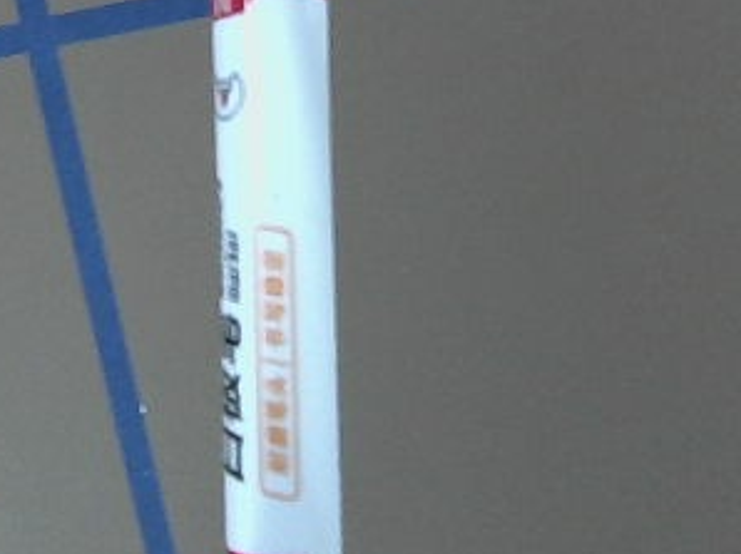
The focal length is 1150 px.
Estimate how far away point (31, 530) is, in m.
0.39
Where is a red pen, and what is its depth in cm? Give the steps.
Location: (272, 358)
Edge pixels: (224, 333), (336, 329)
Size in pixels = sqrt((336 - 224)^2 + (333 - 329)^2) = 112 px
Physical size ≈ 1.4 cm
Distance = focal length * physical size / size in pixels = 1150 * 1.4 / 112 = 14.4 cm
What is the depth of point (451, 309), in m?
0.36
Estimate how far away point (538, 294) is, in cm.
36.0
